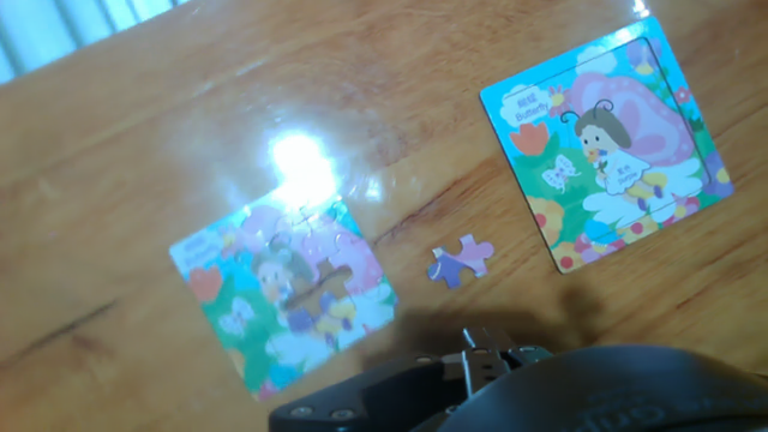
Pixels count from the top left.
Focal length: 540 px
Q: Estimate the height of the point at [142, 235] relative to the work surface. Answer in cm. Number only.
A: 0.0
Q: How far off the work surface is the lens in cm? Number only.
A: 39.0
